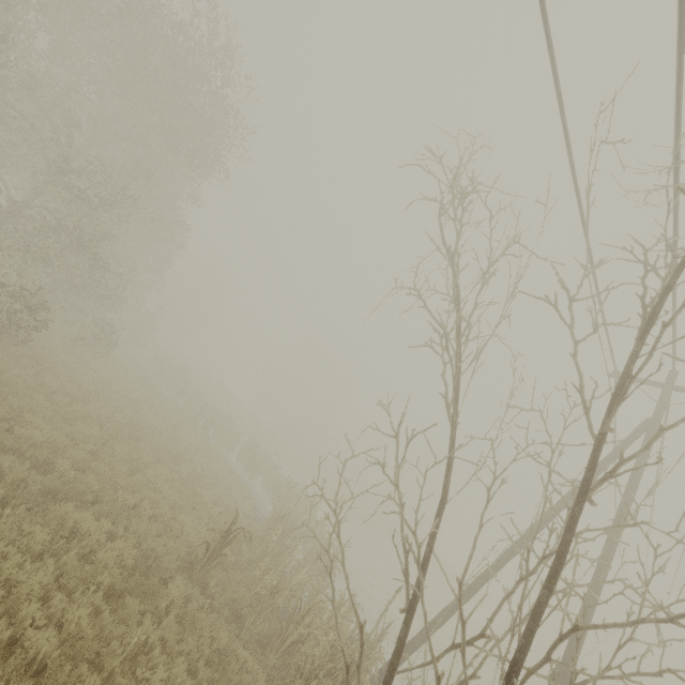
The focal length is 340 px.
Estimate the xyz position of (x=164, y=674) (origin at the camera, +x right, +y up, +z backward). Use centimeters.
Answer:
(-280, -522, -538)

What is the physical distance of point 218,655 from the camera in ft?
22.9

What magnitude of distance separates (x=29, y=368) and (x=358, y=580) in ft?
61.3

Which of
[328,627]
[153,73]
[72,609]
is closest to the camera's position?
[72,609]

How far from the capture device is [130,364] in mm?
24203

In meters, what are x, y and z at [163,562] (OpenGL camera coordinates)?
(-4.07, -4.99, -7.77)

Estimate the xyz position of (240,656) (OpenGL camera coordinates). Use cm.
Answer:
(-208, -638, -696)

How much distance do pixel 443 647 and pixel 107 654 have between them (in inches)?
845

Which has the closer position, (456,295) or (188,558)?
(456,295)

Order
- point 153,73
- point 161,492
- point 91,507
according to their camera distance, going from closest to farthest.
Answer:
point 91,507 < point 161,492 < point 153,73

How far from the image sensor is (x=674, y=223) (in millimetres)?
6285

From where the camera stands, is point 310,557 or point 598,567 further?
point 310,557

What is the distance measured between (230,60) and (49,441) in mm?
20175

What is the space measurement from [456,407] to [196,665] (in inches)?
267

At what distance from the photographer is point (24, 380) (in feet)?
38.0

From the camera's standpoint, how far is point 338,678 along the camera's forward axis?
6.70 m

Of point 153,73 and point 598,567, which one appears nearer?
point 598,567

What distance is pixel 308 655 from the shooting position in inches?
319

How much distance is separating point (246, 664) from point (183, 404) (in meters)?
22.0

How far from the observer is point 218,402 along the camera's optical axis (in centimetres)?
3391

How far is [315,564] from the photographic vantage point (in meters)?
12.2
